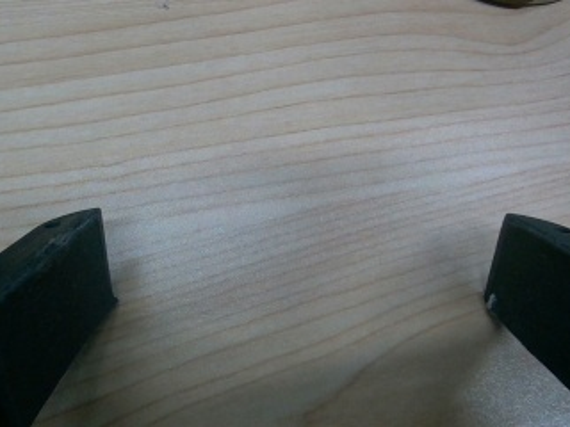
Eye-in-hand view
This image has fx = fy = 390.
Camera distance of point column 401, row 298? roughly 9.9 centimeters
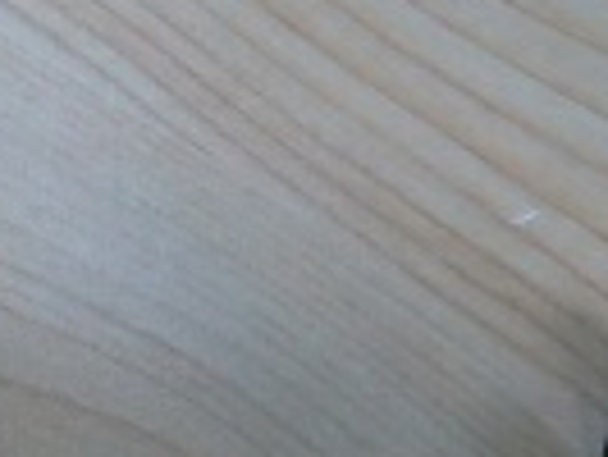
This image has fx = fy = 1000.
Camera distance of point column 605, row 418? roughly 11.4 centimeters
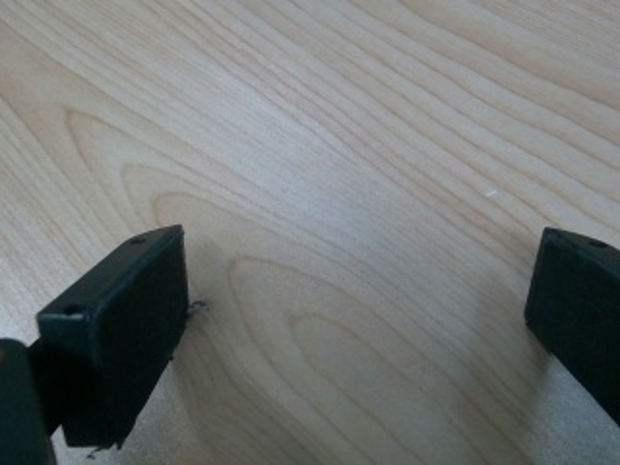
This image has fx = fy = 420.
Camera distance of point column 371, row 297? roughly 10.3 centimeters
